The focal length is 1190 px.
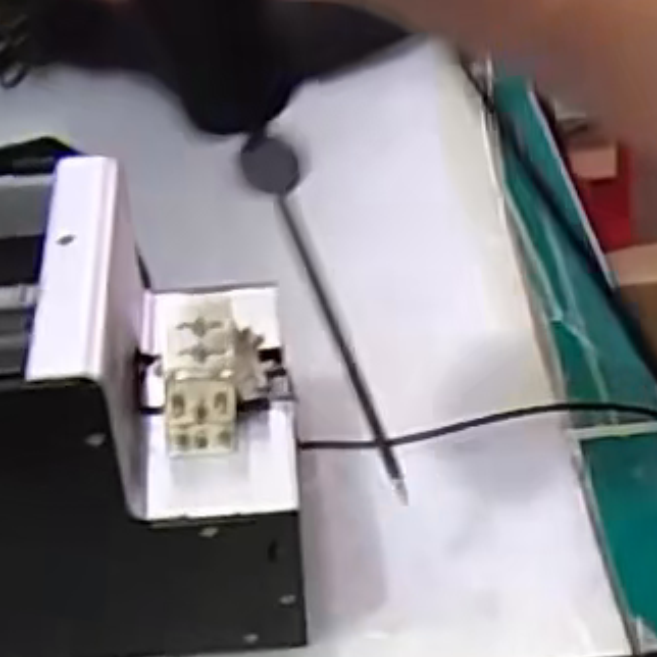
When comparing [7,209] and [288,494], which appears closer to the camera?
[288,494]

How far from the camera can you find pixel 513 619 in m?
0.444

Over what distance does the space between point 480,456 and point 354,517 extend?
0.061 m

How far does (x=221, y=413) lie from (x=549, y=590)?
0.472ft

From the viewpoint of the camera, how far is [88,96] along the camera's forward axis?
0.797 m

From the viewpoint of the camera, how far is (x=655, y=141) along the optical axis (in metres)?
0.336

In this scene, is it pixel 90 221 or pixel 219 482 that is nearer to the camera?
pixel 219 482

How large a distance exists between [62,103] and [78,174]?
387 mm

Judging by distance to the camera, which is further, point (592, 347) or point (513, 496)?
point (592, 347)

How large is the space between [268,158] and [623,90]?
0.095 m

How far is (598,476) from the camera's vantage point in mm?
497

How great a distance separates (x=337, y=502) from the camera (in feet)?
1.563

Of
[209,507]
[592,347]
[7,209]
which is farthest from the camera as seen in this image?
[592,347]

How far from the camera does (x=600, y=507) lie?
482 mm

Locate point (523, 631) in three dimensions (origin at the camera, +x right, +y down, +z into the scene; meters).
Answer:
(0.072, 0.112, 0.441)

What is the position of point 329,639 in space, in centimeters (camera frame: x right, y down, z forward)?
(0.0, 11.4, 43.3)

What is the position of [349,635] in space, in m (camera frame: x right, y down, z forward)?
(0.008, 0.113, 0.433)

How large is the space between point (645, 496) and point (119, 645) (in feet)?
0.713

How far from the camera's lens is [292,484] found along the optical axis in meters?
0.399

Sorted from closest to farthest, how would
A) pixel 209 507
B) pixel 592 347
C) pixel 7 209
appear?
pixel 209 507, pixel 7 209, pixel 592 347

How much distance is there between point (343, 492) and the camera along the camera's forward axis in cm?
48.1

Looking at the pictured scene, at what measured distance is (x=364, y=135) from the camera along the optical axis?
59.3 cm

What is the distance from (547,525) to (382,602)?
0.246 ft
